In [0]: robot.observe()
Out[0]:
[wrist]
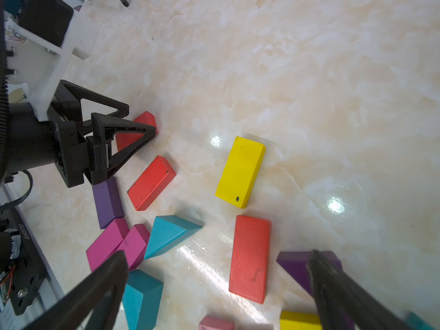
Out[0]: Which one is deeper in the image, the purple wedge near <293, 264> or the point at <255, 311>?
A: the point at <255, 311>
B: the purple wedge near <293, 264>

A

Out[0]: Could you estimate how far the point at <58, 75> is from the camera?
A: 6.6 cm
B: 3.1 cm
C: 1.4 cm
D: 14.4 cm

D

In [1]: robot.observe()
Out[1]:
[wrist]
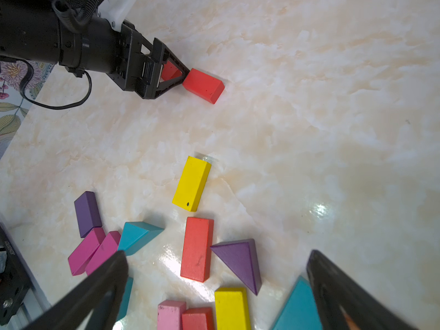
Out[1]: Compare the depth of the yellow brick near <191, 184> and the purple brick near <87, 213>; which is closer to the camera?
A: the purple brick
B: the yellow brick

B

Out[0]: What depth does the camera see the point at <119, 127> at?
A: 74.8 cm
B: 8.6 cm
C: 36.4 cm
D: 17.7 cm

D

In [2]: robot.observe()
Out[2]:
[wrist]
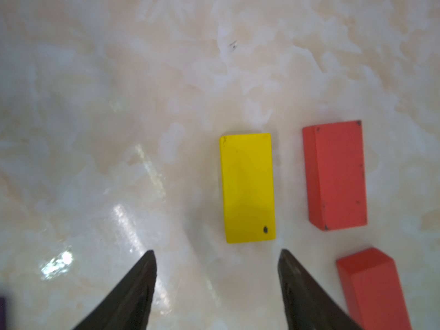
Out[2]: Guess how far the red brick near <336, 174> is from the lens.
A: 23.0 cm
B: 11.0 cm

B

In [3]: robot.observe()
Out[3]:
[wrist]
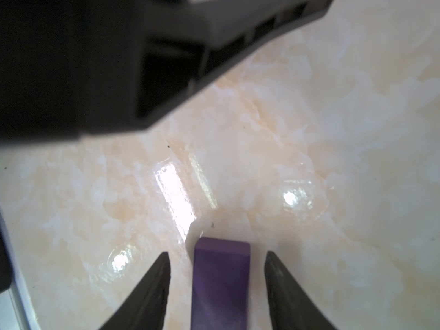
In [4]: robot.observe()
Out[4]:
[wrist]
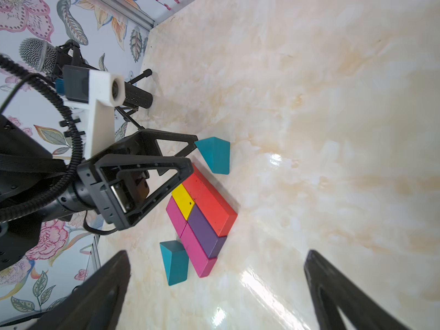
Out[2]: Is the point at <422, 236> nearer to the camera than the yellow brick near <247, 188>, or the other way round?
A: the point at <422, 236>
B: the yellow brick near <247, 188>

B

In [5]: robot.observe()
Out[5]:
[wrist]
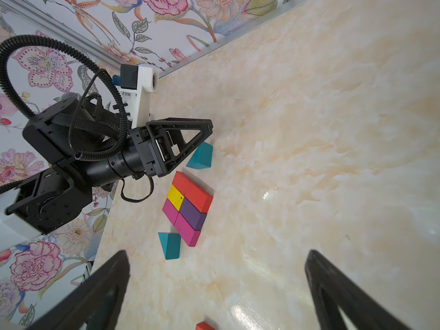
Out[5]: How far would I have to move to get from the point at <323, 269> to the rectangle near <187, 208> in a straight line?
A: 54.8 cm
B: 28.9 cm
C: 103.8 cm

B

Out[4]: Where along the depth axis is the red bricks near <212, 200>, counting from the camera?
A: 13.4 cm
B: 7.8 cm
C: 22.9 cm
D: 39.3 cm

C

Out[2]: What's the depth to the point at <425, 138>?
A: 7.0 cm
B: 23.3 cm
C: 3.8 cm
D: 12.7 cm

D

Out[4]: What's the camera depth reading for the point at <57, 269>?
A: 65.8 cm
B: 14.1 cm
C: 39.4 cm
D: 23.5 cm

A

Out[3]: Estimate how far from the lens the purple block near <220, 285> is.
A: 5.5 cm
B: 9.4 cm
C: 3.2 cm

B

